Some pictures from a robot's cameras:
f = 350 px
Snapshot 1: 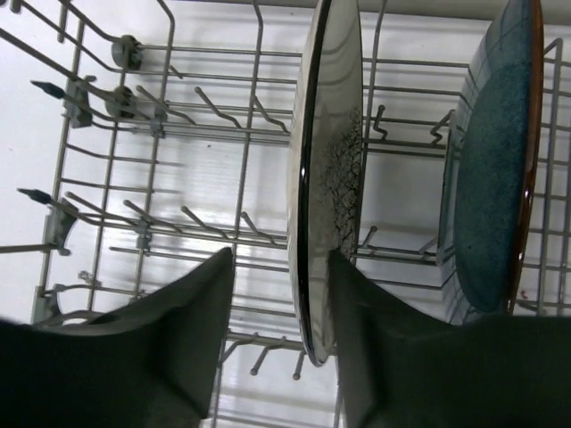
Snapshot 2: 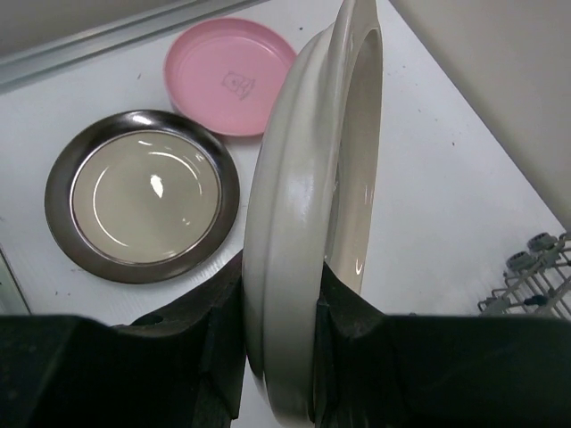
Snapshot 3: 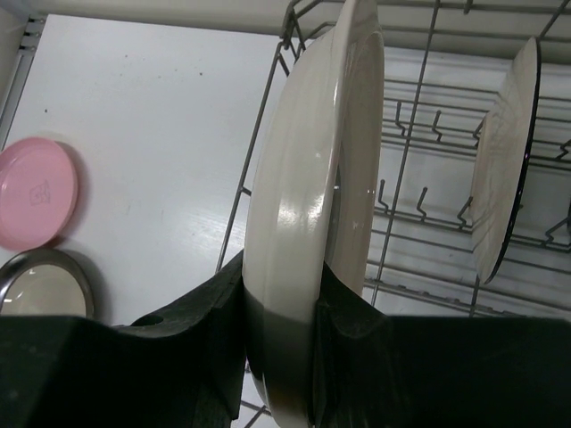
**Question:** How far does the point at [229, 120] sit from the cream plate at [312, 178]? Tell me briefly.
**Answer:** Looks like 48.3 cm.

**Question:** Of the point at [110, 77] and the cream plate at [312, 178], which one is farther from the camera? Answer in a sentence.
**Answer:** My answer is the point at [110, 77].

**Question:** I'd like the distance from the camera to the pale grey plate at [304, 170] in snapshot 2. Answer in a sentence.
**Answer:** Its depth is about 9.1 cm.

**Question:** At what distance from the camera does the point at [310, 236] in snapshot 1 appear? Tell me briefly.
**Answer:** Maybe 12.6 cm.

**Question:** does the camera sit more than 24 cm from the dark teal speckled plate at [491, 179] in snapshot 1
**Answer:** nope

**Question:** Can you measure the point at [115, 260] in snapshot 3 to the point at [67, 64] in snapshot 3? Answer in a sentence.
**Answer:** I'd say 38.2 cm.

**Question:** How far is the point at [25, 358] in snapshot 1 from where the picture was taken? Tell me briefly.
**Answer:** Close to 3.9 cm.

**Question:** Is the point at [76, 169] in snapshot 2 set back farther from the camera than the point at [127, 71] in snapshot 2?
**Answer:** nope

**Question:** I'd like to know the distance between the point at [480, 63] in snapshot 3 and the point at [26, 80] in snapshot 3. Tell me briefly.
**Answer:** Estimated: 78.4 cm.

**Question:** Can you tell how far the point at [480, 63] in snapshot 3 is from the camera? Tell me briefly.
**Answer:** Around 46.4 cm.

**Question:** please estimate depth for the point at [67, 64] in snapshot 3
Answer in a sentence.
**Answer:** It's about 63.7 cm away.

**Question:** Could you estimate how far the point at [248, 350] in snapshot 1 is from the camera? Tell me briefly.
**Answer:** Estimated at 34.8 cm.

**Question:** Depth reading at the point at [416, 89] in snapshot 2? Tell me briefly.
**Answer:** 58.1 cm or so.

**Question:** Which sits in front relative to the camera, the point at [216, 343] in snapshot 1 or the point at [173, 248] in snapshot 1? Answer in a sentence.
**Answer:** The point at [216, 343] in snapshot 1 is nearer the lens.

